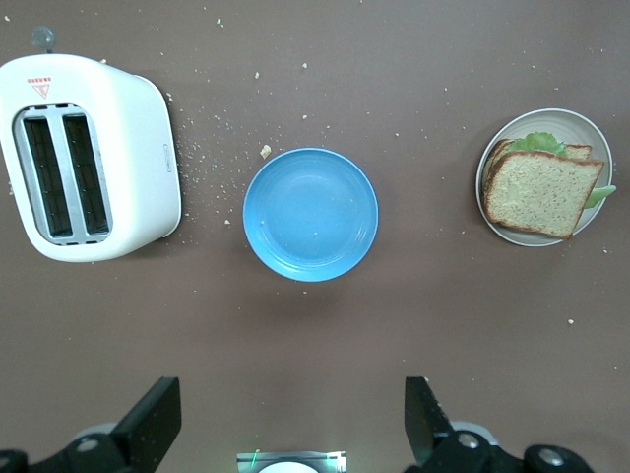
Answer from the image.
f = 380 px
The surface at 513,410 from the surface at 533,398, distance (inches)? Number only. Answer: 1.6
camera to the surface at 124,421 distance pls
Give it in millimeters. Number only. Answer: 116
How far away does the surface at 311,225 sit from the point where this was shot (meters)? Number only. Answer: 0.581
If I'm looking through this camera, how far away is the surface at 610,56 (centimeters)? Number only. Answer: 53.6
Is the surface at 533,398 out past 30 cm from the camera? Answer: yep
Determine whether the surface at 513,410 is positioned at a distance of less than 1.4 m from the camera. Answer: yep
